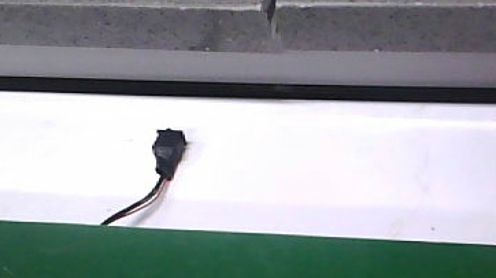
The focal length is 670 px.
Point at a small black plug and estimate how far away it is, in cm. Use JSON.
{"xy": [170, 143], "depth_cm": 50.8}
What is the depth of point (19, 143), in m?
0.542
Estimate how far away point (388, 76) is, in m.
0.516
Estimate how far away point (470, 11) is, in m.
0.439
